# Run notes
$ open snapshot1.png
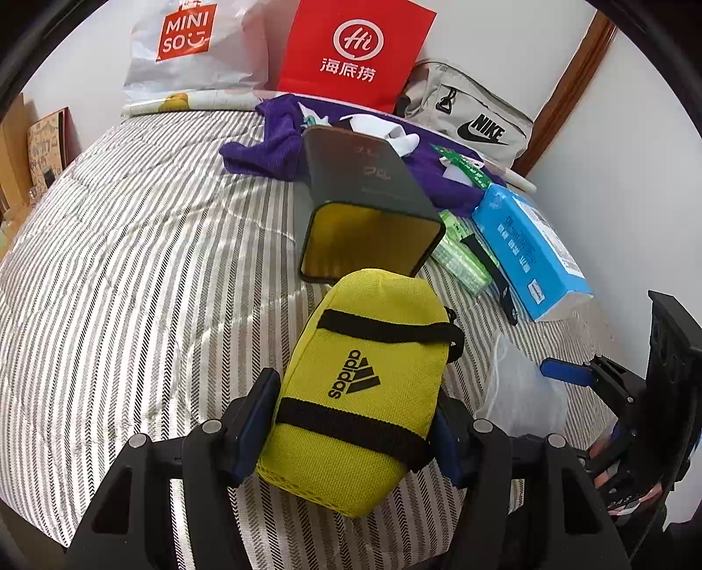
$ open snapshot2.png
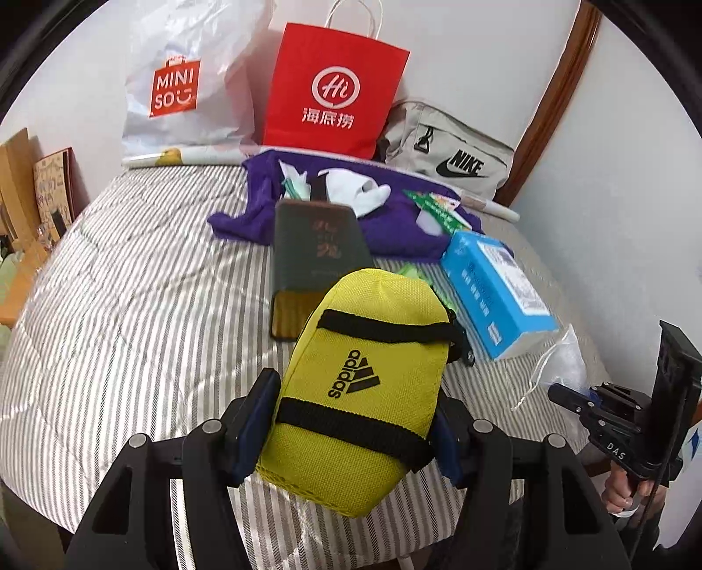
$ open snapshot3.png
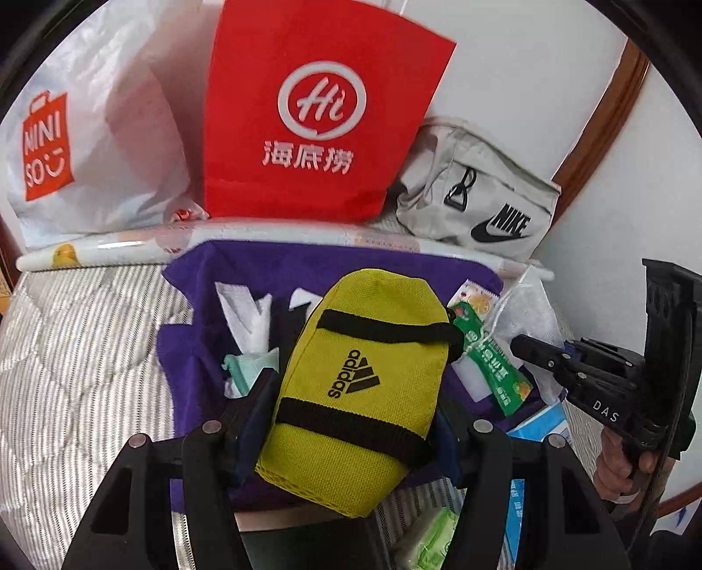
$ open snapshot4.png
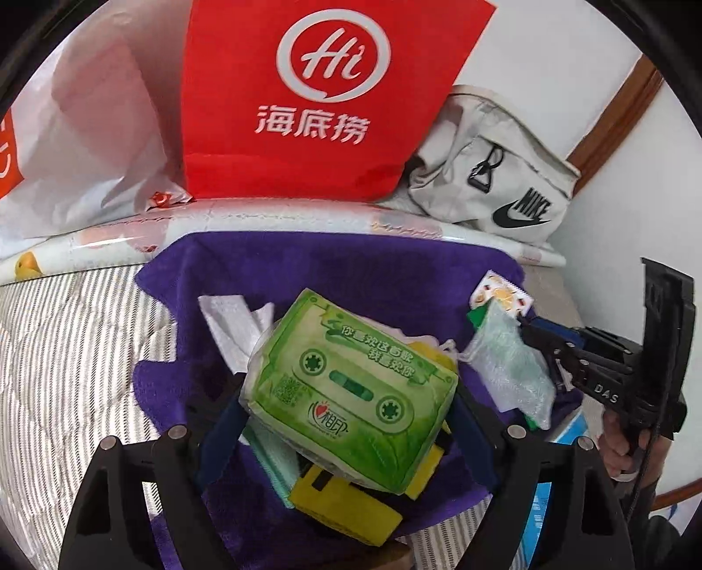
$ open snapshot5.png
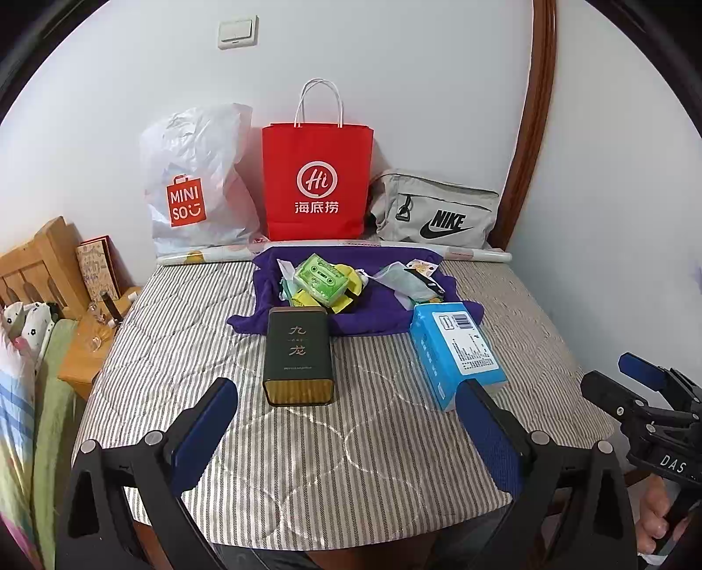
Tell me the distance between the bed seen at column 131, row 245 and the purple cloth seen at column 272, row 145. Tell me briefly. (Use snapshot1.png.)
5.6 in or so.
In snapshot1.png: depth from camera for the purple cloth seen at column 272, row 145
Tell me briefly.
Approximately 7.9 in.
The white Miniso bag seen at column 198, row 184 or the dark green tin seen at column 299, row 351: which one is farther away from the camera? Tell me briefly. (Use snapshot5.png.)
The white Miniso bag is further away.
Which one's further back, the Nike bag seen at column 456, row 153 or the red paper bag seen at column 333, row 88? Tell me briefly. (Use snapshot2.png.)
It's the Nike bag.
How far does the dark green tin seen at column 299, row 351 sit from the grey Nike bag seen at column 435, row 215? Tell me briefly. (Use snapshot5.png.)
approx 18.3 in
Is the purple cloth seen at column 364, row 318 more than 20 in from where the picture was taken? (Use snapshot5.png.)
No
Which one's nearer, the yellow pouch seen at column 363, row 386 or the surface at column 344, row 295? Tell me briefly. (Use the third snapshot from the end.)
The yellow pouch seen at column 363, row 386 is nearer the lens.
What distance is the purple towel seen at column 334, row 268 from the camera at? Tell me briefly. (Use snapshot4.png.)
About 8.3 in from the camera.
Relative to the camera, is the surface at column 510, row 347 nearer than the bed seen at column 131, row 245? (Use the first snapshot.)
No
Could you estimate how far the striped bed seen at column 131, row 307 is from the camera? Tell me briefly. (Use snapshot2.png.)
The striped bed seen at column 131, row 307 sits about 7.3 in away.
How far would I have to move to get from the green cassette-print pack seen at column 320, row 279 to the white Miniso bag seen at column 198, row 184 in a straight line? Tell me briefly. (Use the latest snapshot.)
Just about 12.5 in.
